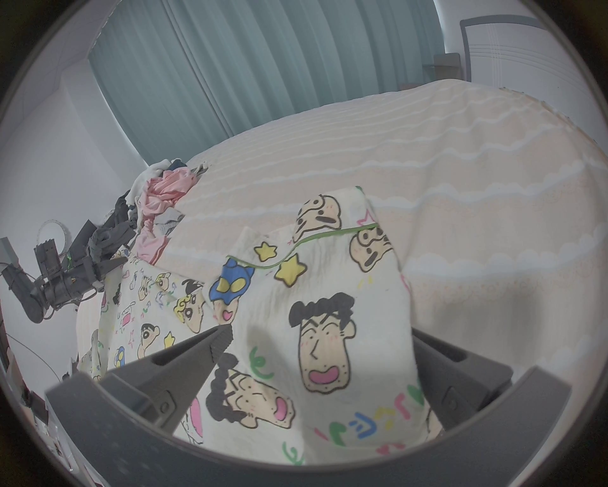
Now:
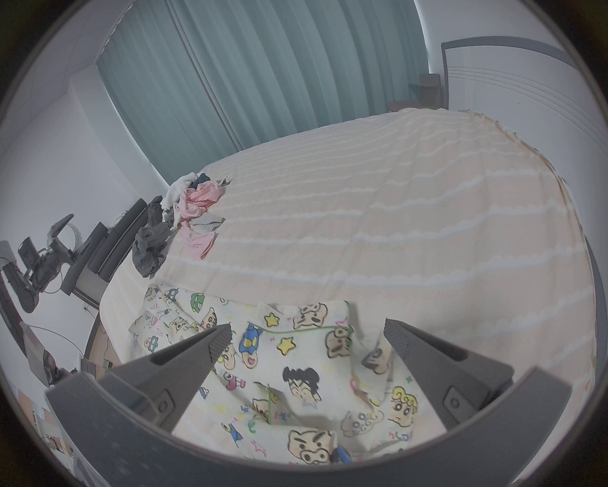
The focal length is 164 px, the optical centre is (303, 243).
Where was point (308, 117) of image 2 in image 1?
[309, 98]
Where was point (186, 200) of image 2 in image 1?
[149, 192]
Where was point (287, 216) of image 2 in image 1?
[265, 208]
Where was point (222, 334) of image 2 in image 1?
on the gripper
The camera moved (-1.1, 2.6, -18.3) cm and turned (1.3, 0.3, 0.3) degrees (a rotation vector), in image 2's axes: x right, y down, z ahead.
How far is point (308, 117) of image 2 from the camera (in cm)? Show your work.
Match in image 1: (309, 98)
Lens distortion: too large to triangulate
Depth: about 112.6 cm
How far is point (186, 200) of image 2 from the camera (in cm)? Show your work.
Match in image 1: (149, 192)
Lens distortion: too large to triangulate
Depth: about 56.0 cm
